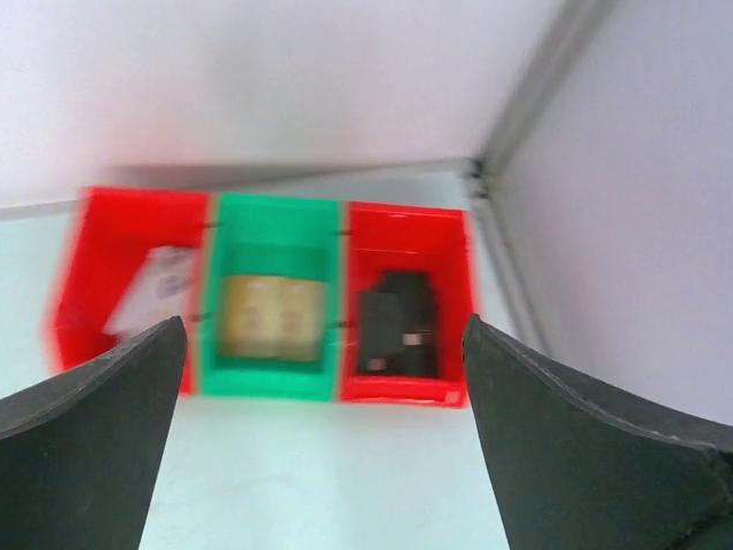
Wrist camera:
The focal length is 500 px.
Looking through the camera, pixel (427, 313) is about 50.6 centimeters away.
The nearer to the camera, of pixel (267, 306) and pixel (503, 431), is pixel (503, 431).
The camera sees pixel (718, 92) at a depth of 33.4 centimeters.
